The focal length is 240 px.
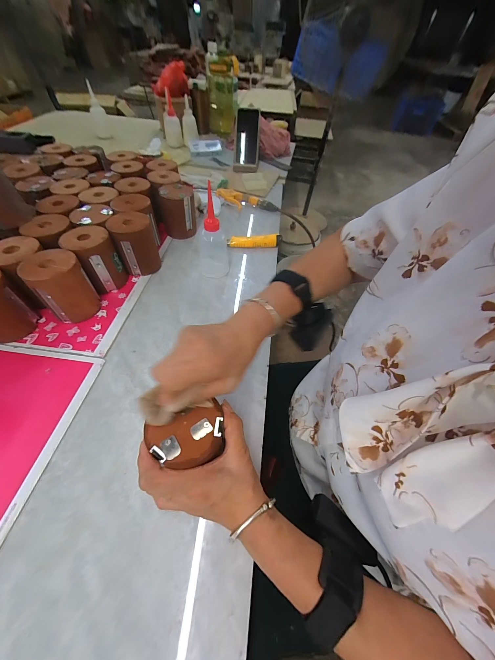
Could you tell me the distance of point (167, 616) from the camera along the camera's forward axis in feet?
0.750

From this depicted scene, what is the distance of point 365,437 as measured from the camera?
18.7 centimetres

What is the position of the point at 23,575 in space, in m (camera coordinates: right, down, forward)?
(-0.223, 0.244, 0.238)

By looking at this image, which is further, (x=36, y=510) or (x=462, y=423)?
(x=36, y=510)

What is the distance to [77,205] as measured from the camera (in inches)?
19.15

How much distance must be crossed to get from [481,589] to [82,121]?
1.658 metres

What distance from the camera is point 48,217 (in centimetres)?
45.2

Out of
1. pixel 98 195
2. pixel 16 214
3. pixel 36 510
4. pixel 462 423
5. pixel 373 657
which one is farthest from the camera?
pixel 98 195

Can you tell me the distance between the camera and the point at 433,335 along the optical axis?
0.567ft

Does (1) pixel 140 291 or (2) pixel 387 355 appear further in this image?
(1) pixel 140 291

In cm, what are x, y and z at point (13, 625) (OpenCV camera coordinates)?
(-21.4, 27.1, 21.9)

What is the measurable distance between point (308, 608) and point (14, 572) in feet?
0.937

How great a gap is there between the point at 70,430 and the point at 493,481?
42.3 centimetres

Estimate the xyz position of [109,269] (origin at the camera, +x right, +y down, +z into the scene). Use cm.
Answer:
(-26.1, -11.5, 45.3)

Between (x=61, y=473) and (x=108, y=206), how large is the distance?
476mm

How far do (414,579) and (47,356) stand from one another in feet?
1.676

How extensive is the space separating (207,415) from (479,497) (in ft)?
0.674

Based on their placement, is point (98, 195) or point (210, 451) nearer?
point (210, 451)

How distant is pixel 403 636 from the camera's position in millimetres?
177

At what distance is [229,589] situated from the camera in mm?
243

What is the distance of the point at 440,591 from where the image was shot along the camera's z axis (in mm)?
150

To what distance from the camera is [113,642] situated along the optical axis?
21.8cm

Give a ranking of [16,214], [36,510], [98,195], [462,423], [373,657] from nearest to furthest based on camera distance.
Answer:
[462,423] → [373,657] → [36,510] → [16,214] → [98,195]
